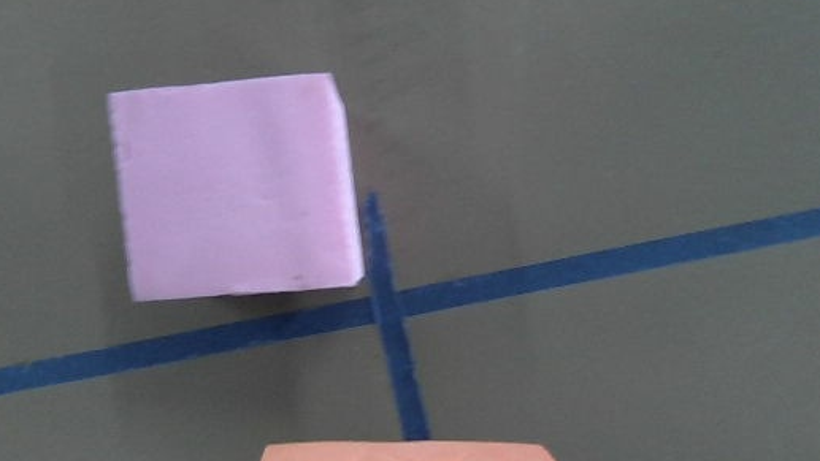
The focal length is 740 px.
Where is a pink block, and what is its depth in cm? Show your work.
Pixel: (237, 186)
Endpoints: (120, 199), (351, 177)
Apparent span = sqrt((351 - 120)**2 + (199 - 177)**2) = 232 px
True span ~ 6.5 cm
Depth = focal length * true span / apparent span = 740 * 6.5 / 232 = 20.7 cm
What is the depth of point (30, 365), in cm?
26.6
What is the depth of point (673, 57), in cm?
25.8
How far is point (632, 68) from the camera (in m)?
0.26
